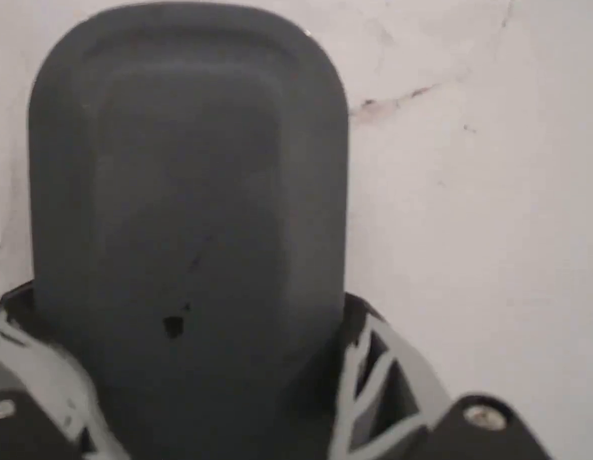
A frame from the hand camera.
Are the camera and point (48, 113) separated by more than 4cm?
yes
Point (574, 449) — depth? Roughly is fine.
Roughly 14cm from the viewpoint.
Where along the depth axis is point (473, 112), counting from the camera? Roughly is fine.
That's 11cm.
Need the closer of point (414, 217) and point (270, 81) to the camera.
Point (270, 81) is the nearer one.
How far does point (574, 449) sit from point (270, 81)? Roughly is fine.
Roughly 14cm in a straight line.
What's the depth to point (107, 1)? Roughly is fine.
Point (107, 1) sits about 9cm away.
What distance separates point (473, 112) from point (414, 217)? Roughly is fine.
Estimated: 3cm.
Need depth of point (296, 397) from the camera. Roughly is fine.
Roughly 10cm from the viewpoint.
